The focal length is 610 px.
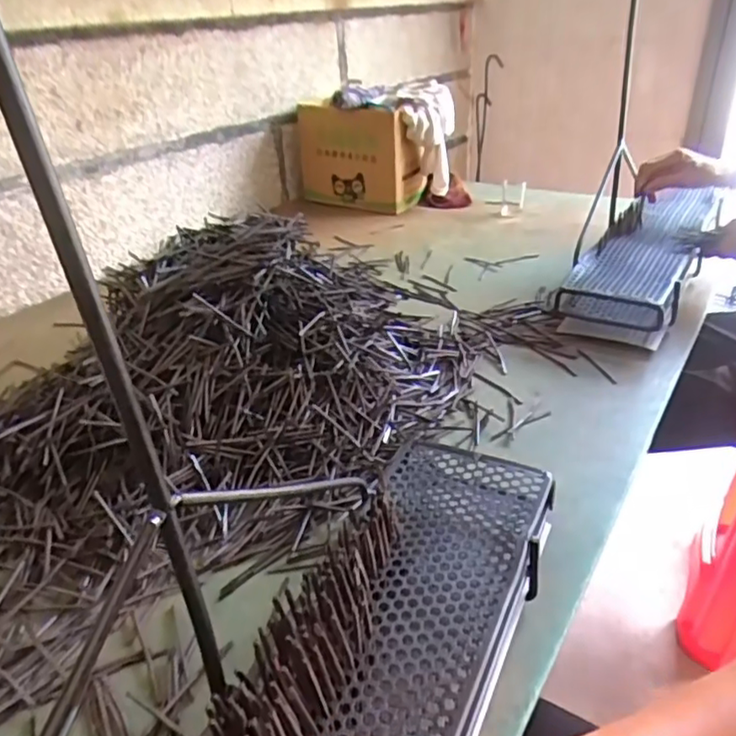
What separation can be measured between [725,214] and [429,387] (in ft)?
2.814

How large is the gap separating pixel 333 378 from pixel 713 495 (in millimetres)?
1073

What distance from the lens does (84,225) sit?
1.217 meters

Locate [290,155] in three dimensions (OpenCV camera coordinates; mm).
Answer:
(-212, -579, 1651)

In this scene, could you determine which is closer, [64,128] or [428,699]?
[428,699]

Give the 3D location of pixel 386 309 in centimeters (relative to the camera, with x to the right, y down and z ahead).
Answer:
(3.0, -9.2, 95.4)

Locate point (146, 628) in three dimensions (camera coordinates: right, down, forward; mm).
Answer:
(-193, 227, 529)

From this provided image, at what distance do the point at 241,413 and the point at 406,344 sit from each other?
0.968 feet

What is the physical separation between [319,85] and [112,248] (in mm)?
843

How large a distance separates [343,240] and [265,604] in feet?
3.303

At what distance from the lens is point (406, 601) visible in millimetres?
444

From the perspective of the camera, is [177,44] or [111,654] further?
[177,44]

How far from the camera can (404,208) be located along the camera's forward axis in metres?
1.583

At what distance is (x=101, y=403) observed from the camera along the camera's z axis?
695 mm

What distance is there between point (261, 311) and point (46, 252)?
63.3 cm

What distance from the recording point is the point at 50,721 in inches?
18.13

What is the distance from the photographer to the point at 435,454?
1.920 feet

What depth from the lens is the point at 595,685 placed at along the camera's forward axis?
111.4 cm

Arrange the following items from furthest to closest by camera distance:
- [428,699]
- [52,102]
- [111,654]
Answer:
[52,102]
[111,654]
[428,699]

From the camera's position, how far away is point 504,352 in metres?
0.915

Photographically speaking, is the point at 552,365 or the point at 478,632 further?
the point at 552,365

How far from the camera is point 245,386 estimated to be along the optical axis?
708 millimetres

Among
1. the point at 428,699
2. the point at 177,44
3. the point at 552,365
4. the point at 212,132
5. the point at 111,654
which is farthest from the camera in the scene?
the point at 212,132
